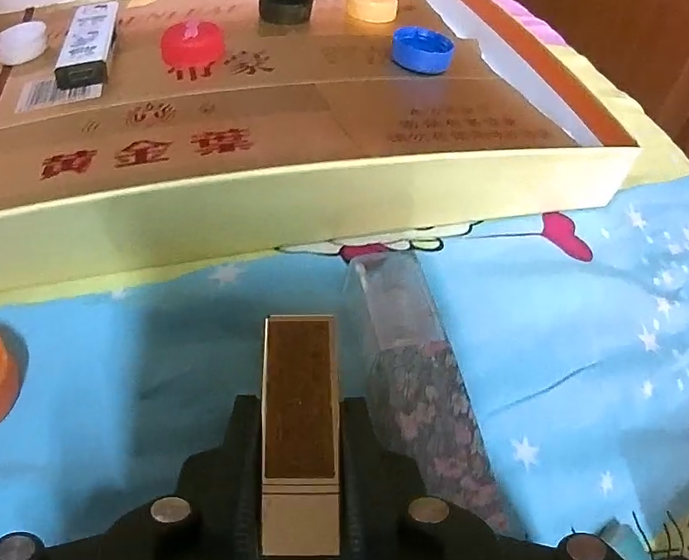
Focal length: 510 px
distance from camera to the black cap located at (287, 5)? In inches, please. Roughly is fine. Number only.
9
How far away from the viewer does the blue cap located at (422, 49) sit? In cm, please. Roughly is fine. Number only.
24
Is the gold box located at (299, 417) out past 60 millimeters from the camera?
Yes
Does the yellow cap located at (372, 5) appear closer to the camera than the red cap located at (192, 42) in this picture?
No
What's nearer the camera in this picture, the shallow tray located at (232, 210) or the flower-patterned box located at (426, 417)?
flower-patterned box
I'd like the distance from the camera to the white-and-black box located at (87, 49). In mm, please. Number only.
197
